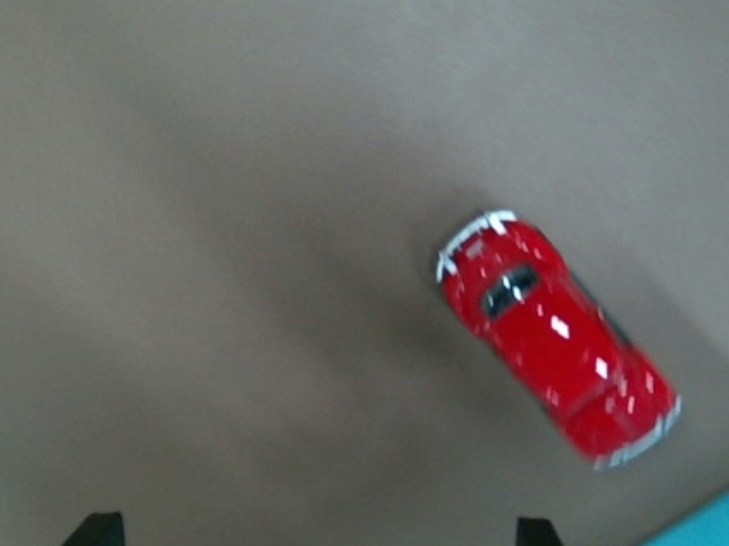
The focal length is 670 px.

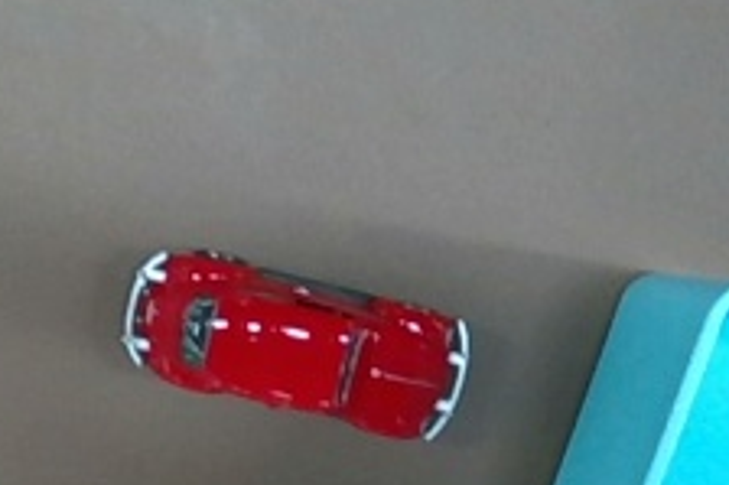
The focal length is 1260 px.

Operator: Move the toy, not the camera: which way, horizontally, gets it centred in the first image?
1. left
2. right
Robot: 1.
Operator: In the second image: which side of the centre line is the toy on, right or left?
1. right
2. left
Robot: 2.
